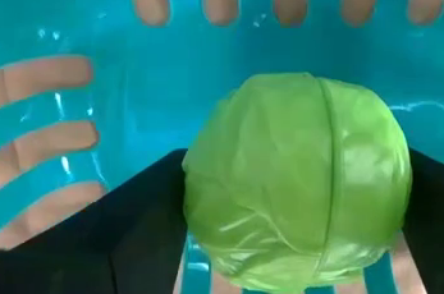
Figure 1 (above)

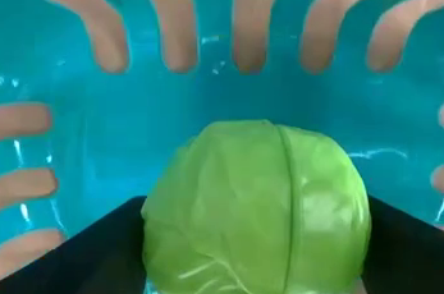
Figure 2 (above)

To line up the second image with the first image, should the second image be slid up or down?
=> Up.
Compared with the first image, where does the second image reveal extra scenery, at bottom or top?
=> Top.
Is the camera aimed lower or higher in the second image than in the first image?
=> Higher.
